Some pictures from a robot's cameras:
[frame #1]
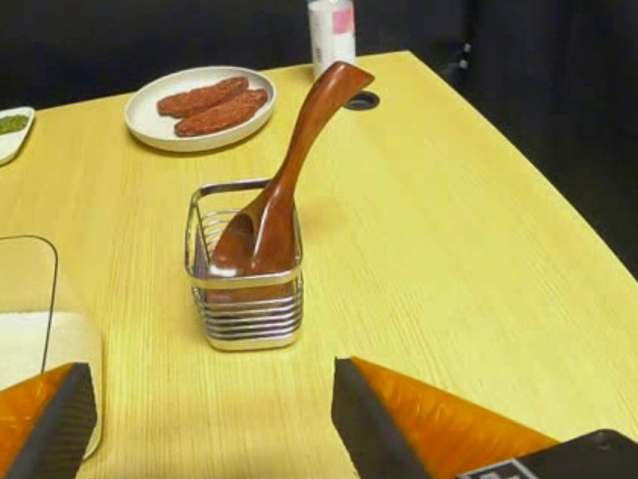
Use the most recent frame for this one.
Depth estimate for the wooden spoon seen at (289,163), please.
~0.330 m.

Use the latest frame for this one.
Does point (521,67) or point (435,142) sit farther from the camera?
Point (521,67).

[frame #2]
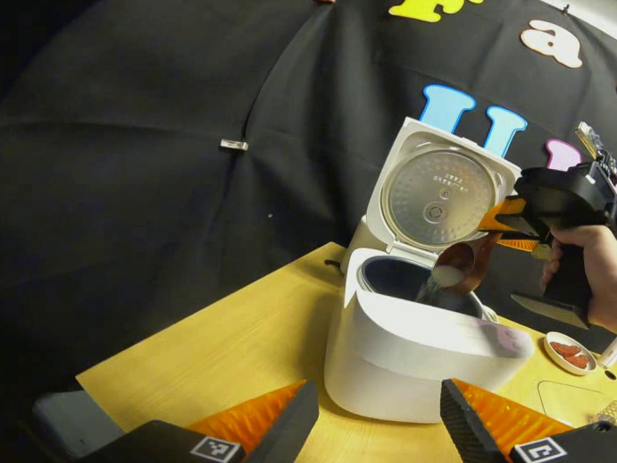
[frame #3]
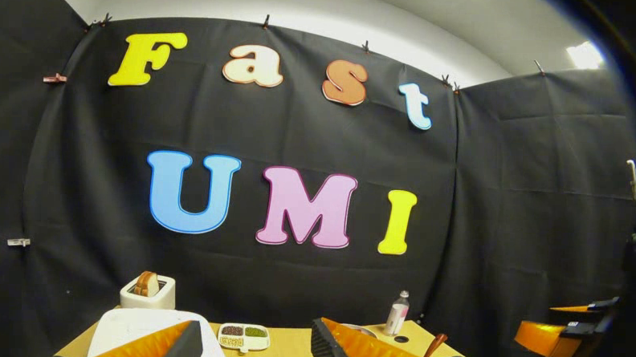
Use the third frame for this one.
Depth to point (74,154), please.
~0.609 m.

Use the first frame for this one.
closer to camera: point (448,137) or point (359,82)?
Point (359,82).

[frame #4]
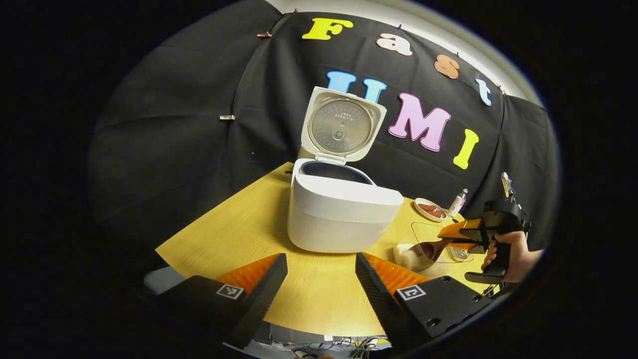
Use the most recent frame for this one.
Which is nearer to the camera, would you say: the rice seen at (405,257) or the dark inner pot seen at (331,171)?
The rice.

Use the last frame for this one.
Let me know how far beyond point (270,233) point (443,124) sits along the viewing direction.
~0.317 m.

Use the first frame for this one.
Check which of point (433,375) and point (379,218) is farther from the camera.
Point (379,218).

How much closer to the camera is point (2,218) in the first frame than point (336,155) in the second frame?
0.399 m.

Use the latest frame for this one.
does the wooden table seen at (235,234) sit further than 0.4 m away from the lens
No.

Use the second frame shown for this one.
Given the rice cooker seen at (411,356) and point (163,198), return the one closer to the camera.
The rice cooker seen at (411,356).

